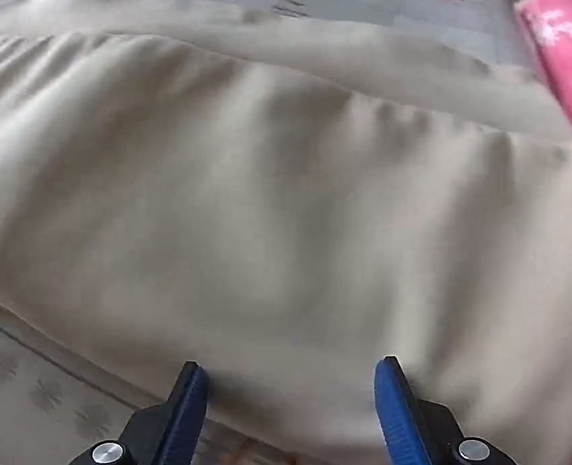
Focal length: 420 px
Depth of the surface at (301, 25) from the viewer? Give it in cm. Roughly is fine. 23
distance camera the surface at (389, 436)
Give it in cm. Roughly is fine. 9
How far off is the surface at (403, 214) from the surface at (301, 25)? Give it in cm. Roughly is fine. 15
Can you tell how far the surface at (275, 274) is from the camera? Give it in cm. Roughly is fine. 14
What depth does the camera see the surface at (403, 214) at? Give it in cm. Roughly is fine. 15
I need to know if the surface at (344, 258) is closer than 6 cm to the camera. No
